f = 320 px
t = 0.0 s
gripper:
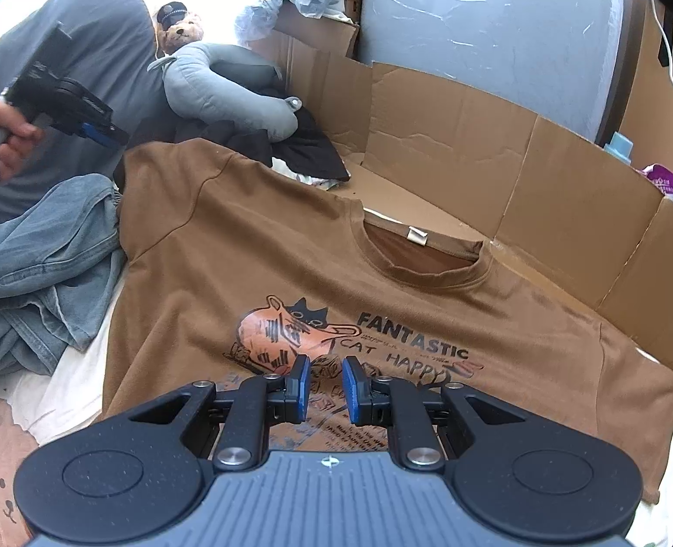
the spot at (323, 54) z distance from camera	526 mm
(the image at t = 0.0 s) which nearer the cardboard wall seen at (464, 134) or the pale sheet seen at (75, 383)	the pale sheet
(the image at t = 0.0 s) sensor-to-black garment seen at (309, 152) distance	560 mm
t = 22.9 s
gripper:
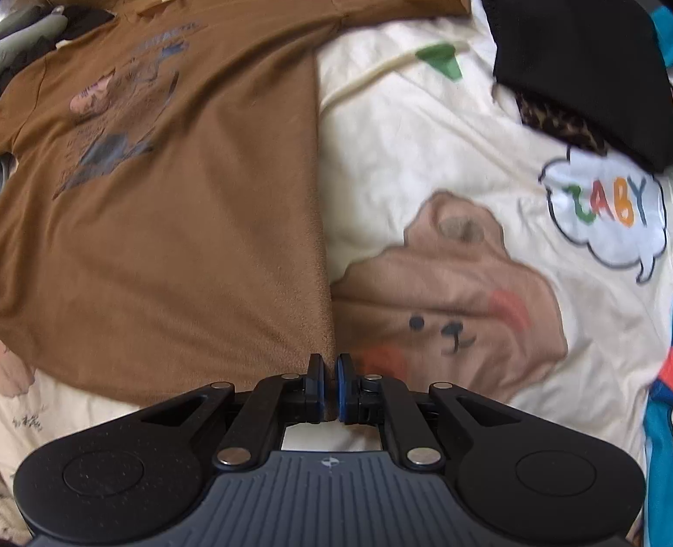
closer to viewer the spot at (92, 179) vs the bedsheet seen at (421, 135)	the bedsheet seen at (421, 135)
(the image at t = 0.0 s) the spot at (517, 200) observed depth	442 mm
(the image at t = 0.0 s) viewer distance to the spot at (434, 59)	441 mm
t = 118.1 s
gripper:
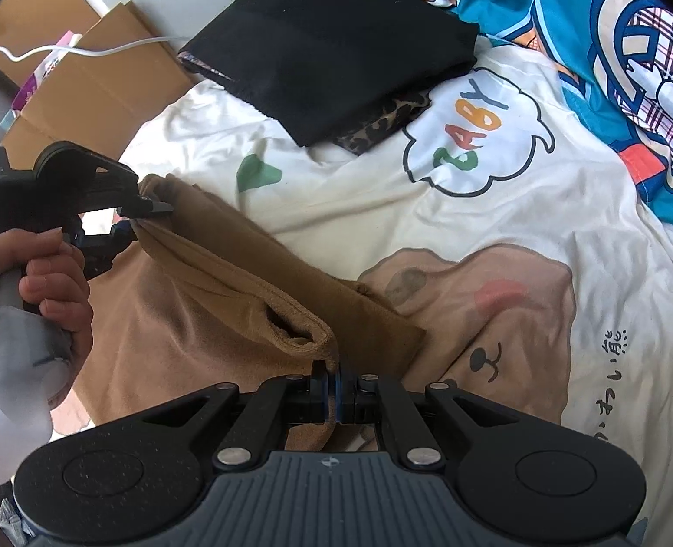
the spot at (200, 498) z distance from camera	42 mm
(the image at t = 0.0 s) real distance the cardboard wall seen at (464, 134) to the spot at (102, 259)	553 mm
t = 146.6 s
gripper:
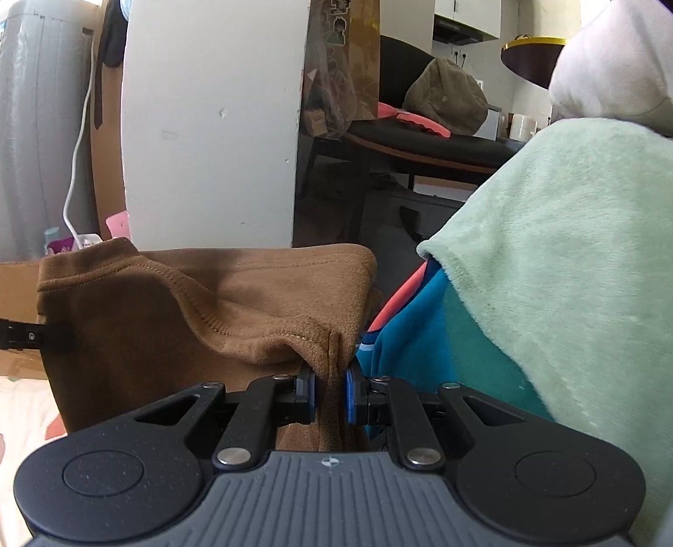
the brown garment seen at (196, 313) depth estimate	165 mm
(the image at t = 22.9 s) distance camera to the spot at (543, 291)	209 mm
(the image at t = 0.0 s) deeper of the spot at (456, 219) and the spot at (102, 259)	the spot at (456, 219)
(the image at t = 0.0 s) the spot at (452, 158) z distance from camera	499 mm
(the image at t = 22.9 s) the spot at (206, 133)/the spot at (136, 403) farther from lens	the spot at (206, 133)
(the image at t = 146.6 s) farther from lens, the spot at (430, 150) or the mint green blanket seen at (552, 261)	the spot at (430, 150)
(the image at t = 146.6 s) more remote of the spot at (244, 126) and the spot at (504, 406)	the spot at (244, 126)
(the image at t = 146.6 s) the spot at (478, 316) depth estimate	133 mm
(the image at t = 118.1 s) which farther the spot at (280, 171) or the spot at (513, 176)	the spot at (280, 171)
